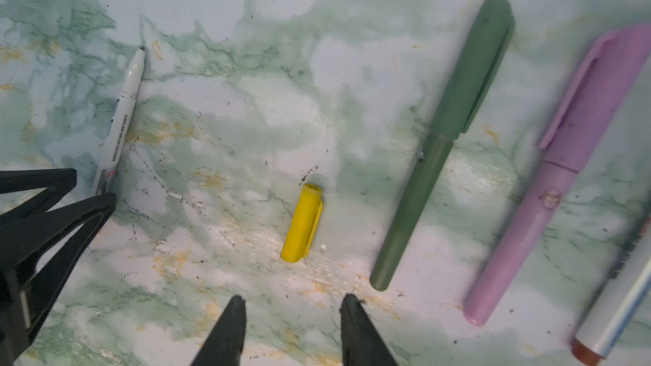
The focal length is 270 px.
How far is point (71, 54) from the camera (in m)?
0.187
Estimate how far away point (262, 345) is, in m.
0.175
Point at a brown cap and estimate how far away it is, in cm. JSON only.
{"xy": [585, 355], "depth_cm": 12.3}
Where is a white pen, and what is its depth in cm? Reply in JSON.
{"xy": [114, 143], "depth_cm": 17.6}
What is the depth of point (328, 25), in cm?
14.3
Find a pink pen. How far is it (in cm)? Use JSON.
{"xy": [610, 70], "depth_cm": 10.9}
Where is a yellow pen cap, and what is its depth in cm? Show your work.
Pixel: (308, 206)
Endpoints: (291, 262), (316, 186)
Apparent size = sqrt((316 - 291)**2 + (262 - 186)**2) = 80 px
True size ~ 4.3 cm
Depth = focal length * true size / apparent size = 270 * 4.3 / 80 = 14.5 cm
